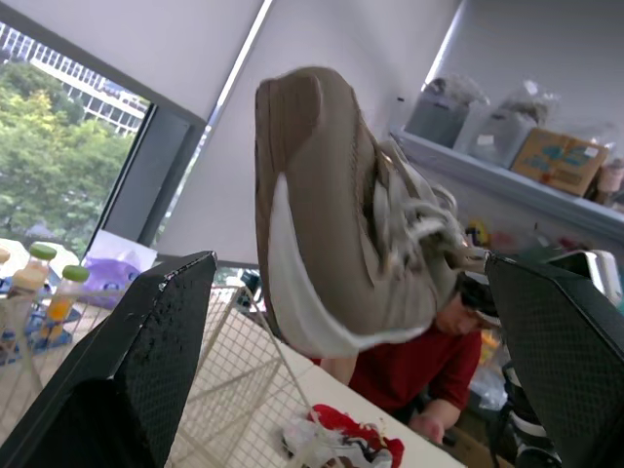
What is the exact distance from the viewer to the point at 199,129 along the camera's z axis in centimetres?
109.8

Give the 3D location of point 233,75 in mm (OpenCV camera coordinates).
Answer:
(-238, -458, 1111)

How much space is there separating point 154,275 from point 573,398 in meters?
0.083

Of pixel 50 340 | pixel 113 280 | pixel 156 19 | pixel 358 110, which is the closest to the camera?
pixel 358 110

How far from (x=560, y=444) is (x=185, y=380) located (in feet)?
0.247

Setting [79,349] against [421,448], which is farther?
[421,448]

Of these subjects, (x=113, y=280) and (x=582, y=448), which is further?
(x=113, y=280)

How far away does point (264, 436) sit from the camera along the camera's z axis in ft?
1.808

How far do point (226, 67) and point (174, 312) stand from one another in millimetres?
1155

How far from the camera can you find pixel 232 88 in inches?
44.11

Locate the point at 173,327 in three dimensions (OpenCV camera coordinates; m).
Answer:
(-0.028, 0.018, 0.075)

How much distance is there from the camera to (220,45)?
1.053 m

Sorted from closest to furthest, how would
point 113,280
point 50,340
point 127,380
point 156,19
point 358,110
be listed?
point 127,380 < point 358,110 < point 50,340 < point 113,280 < point 156,19

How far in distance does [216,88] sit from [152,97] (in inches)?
8.02

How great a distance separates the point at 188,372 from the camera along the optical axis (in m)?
0.083

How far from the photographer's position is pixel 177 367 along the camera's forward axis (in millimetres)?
77

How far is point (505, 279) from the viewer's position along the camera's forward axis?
9.5 centimetres

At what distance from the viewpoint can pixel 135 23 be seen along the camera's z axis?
86.3cm

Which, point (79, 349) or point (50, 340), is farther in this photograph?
point (50, 340)

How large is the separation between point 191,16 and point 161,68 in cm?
15.5

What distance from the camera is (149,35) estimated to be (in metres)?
0.896

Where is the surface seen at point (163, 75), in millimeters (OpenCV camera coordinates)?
(-382, -396, 956)

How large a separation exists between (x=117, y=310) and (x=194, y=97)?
1091 mm
